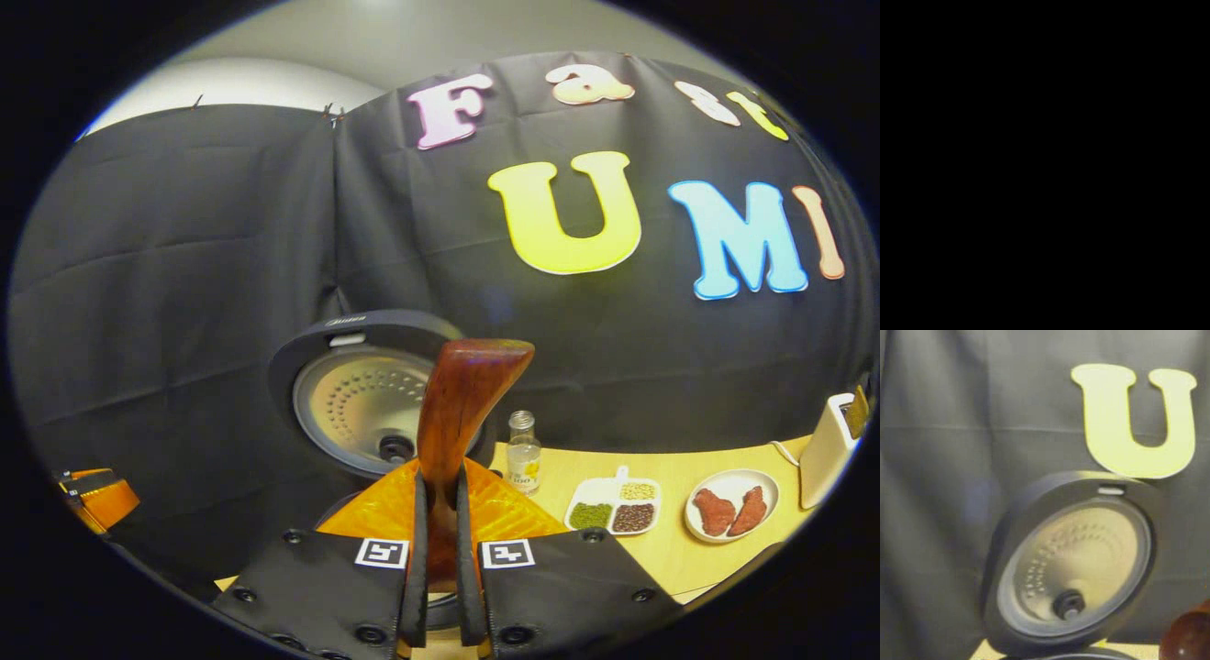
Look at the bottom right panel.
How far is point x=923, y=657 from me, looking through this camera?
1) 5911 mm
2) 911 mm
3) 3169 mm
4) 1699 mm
2
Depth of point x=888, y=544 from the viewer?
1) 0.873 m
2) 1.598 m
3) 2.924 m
1
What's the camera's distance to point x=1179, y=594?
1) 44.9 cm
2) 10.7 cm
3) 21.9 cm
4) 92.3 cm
4
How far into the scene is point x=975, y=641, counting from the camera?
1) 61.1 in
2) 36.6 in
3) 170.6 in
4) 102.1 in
2
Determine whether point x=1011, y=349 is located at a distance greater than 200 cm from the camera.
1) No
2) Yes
1
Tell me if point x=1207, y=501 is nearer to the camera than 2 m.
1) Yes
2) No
1
